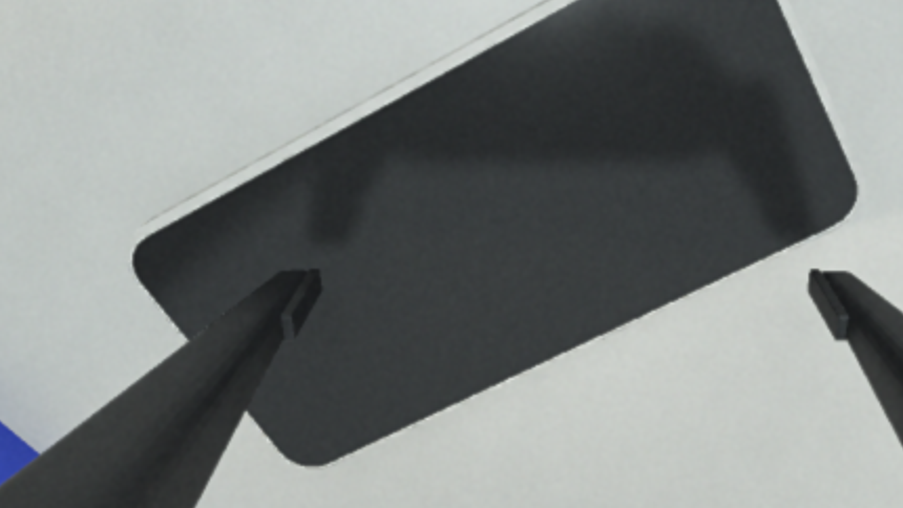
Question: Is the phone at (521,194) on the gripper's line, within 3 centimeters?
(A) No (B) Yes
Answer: (B)

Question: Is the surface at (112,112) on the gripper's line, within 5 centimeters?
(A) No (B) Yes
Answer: (A)

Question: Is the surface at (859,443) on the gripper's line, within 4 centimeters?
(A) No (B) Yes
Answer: (A)

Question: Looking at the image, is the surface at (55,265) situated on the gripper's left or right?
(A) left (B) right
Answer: (A)

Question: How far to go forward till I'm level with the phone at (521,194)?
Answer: 10 millimeters

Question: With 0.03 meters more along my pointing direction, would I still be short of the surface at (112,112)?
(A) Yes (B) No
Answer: (B)

